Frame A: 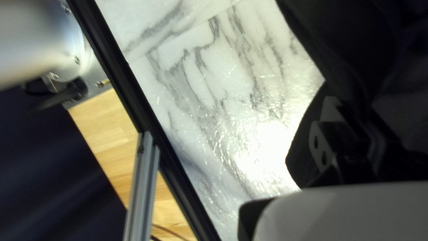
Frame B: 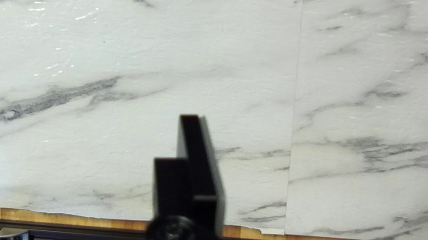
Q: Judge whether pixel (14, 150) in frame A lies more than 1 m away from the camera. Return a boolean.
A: False
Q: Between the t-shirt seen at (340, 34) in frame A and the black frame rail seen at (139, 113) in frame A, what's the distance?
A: 0.24 m
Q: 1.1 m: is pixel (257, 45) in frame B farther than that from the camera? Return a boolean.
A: False
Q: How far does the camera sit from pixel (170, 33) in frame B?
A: Its depth is about 0.50 m.
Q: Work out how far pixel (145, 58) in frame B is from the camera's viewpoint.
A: It's roughly 0.51 m from the lens.
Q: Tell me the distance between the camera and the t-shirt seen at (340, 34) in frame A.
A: 0.16 m or so.
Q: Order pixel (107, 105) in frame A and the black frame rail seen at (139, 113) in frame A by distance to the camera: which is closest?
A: Looks like the black frame rail seen at (139, 113) in frame A.
